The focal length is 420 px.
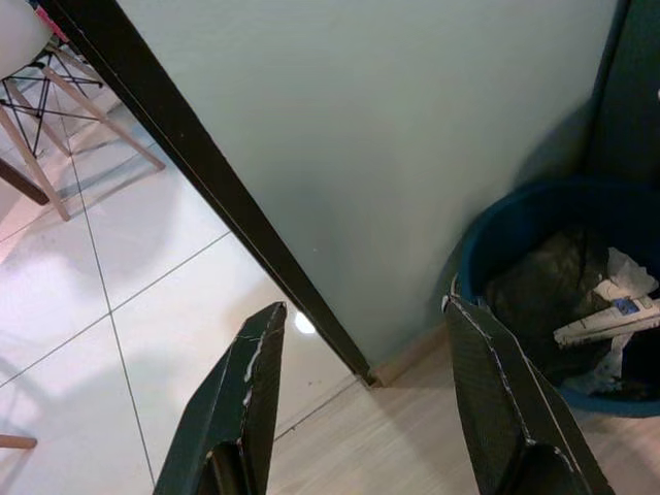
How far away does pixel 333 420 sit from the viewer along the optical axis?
768 mm

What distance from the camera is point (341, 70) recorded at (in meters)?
0.32

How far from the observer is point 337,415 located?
30.34 inches

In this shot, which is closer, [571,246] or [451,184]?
[451,184]

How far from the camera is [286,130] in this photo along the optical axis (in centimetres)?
32.4

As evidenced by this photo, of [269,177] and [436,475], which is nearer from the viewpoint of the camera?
[269,177]

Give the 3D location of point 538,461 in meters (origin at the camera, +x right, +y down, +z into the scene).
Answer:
(0.033, 0.034, 0.068)

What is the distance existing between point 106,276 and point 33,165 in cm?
43.1

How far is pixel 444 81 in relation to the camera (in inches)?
15.17

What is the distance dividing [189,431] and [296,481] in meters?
0.76

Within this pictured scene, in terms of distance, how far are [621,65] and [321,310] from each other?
1.474 ft

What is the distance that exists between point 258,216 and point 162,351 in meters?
0.71

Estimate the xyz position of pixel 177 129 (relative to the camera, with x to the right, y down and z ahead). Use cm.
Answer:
(-10.4, -7.9, 28.2)

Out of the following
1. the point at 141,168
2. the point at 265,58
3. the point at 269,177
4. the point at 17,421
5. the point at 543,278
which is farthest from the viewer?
the point at 141,168

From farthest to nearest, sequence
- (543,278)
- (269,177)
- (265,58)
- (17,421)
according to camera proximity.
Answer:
1. (17,421)
2. (543,278)
3. (269,177)
4. (265,58)

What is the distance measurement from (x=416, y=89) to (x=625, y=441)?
2.001 ft

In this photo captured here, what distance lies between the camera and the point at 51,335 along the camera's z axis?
42.14 inches

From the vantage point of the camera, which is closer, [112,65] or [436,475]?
[112,65]

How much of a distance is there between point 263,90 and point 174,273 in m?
0.88

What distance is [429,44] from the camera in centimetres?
34.7

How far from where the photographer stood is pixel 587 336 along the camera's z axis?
0.55m

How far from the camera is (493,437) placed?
78mm

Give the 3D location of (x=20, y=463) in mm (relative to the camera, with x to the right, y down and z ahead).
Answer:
(-656, 452, 891)
